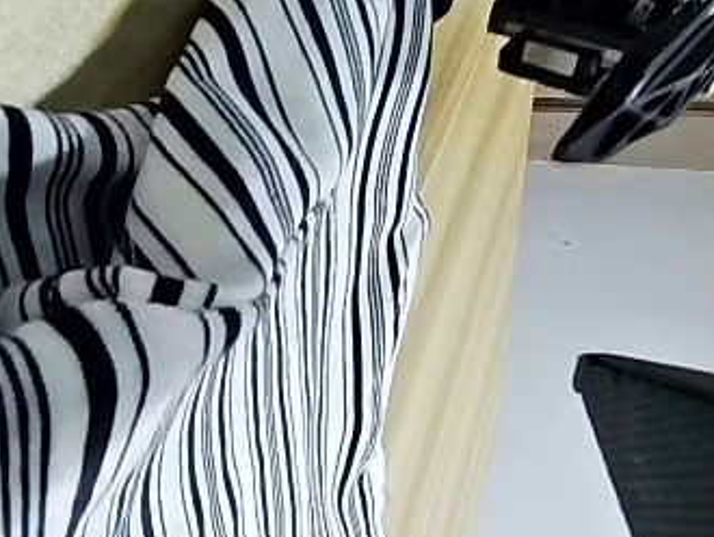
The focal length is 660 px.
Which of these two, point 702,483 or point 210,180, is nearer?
point 702,483

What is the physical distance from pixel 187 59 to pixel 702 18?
0.213 m

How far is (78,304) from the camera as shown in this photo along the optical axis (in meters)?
0.085

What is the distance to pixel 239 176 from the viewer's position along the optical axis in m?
0.123

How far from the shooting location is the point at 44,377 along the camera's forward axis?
7.6 centimetres

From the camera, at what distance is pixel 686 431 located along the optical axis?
7.4 centimetres

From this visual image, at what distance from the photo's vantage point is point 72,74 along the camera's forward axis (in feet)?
0.409

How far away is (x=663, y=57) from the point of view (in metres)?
0.260

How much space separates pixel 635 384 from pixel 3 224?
3.46 inches

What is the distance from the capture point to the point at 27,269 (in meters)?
0.096

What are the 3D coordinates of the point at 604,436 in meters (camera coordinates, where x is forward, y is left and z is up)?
(0.093, -0.033, -0.023)

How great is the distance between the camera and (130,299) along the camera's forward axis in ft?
0.307

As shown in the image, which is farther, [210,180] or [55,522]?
[210,180]

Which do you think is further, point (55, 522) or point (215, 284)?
point (215, 284)

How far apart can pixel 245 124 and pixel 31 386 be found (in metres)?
0.070

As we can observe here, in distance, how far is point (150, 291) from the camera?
96mm

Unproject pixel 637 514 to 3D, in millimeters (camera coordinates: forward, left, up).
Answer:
(86, -35, -31)

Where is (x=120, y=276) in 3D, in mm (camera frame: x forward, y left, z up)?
(94, 35, -1)

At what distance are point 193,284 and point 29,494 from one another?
42mm
